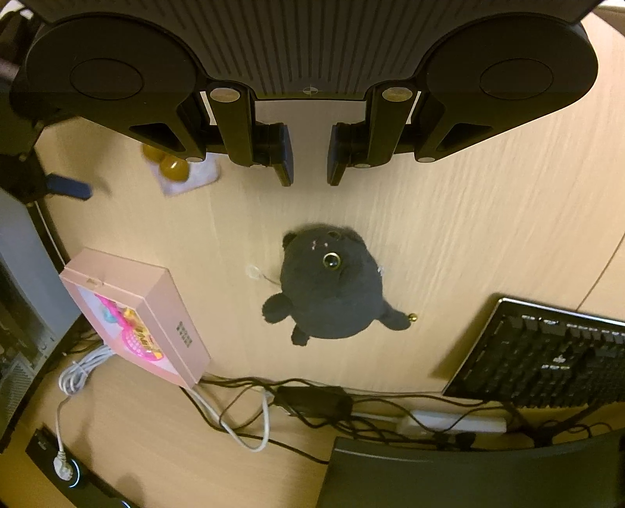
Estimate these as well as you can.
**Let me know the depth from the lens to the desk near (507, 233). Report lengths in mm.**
178 mm.

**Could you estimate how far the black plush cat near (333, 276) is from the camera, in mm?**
172 mm.

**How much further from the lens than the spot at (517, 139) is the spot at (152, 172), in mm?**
93 mm.

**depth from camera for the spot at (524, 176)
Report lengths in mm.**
150 mm.

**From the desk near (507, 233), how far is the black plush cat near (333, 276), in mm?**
133 mm.

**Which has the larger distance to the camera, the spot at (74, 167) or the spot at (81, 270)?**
The spot at (81, 270).

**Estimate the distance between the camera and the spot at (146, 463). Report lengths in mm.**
324 mm.

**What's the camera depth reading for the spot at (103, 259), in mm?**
329 mm.

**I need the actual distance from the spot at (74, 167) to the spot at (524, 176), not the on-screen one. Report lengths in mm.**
448 mm.

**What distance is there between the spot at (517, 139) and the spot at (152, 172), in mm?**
289 mm.

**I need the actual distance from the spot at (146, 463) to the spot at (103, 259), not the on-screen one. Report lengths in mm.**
336 mm.

